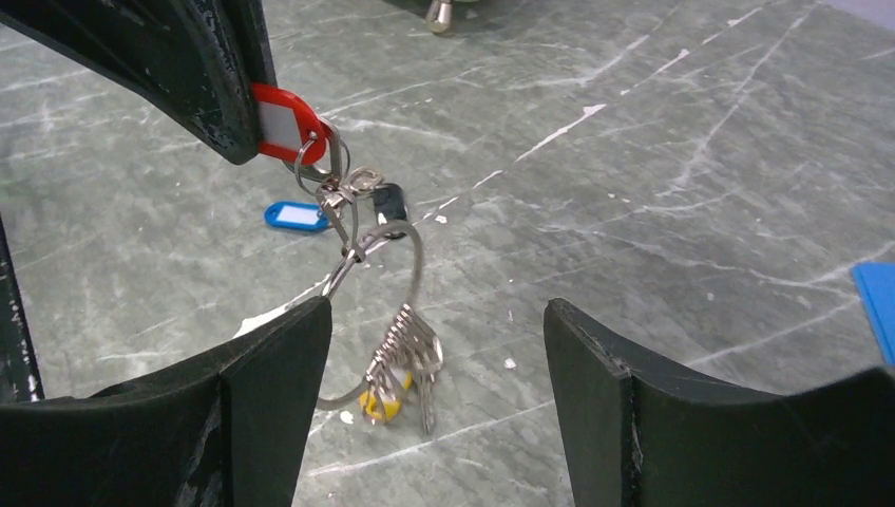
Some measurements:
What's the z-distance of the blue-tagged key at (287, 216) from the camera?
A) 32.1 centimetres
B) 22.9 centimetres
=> A)
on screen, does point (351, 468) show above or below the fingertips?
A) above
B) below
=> B)
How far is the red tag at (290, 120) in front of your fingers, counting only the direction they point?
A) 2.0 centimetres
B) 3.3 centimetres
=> A)
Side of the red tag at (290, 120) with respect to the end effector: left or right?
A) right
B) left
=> B)
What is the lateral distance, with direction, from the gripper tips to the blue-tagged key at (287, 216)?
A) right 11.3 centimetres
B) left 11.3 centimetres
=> B)
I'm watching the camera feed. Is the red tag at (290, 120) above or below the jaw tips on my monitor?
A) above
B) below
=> A)
